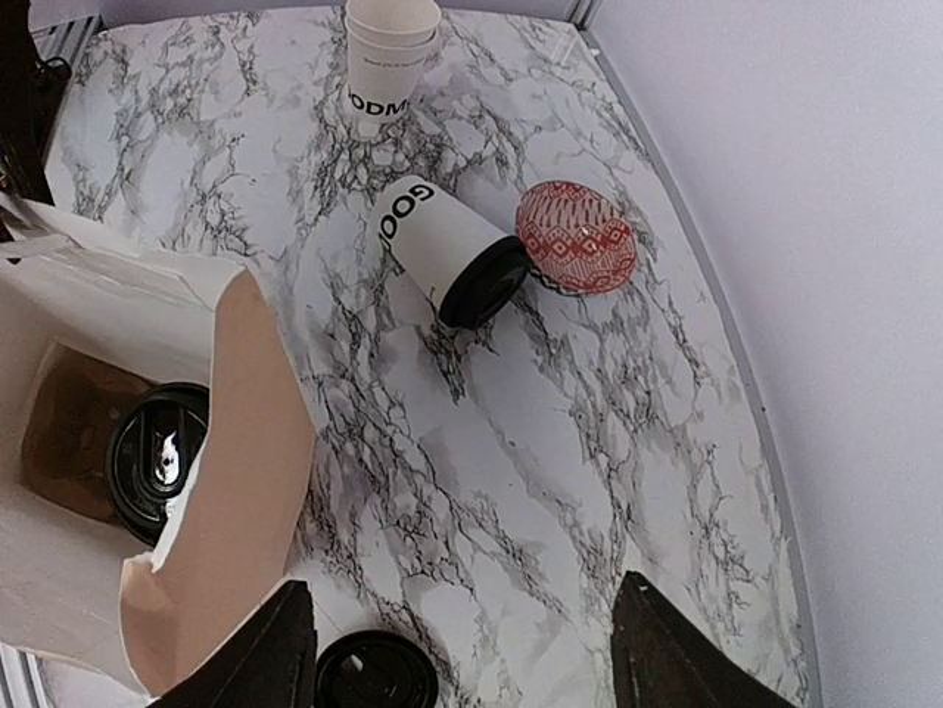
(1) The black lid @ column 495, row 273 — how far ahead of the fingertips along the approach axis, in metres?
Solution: 0.292 m
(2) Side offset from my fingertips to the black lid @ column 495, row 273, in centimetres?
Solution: 2.7 cm to the right
